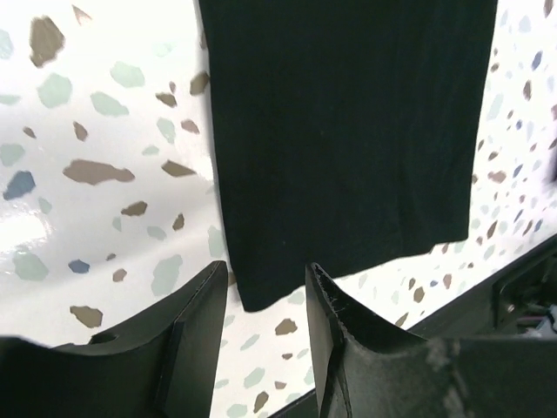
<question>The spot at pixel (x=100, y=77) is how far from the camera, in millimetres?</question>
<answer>About 158 millimetres.</answer>
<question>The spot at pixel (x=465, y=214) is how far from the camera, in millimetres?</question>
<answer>About 321 millimetres.</answer>
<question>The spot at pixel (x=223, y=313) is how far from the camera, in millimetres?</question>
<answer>About 136 millimetres.</answer>
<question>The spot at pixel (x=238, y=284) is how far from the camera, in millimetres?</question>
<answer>About 225 millimetres.</answer>
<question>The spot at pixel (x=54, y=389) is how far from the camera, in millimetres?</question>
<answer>About 40 millimetres.</answer>
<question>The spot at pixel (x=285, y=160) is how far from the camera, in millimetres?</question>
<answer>About 211 millimetres.</answer>
